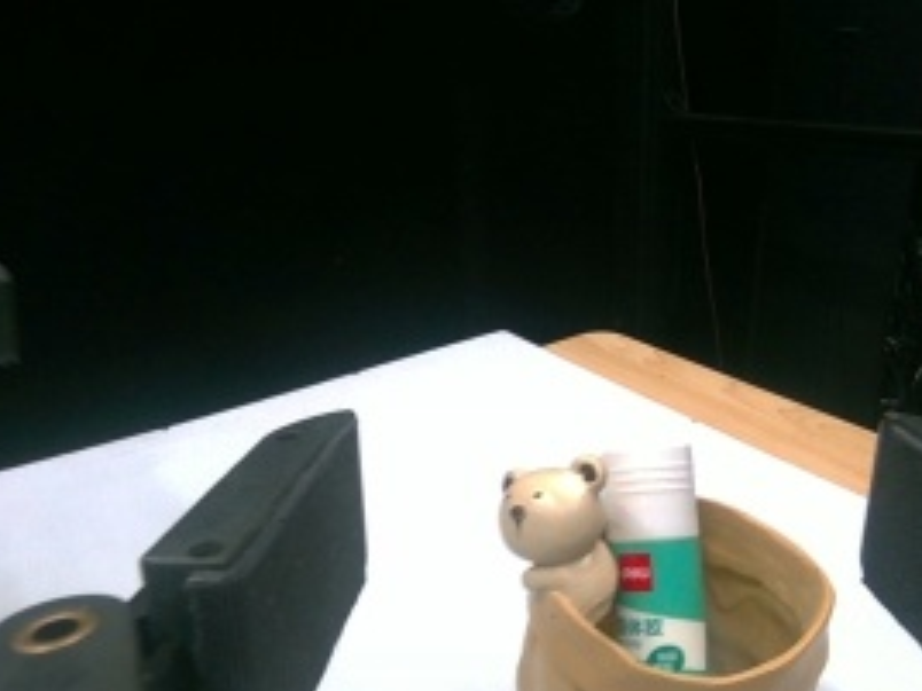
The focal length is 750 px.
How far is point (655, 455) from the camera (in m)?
0.203
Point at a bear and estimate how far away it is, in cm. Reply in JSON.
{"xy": [552, 513], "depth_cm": 18.3}
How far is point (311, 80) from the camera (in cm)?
105.6
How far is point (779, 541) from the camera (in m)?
0.205
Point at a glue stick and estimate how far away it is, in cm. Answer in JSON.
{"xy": [651, 534], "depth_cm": 20.0}
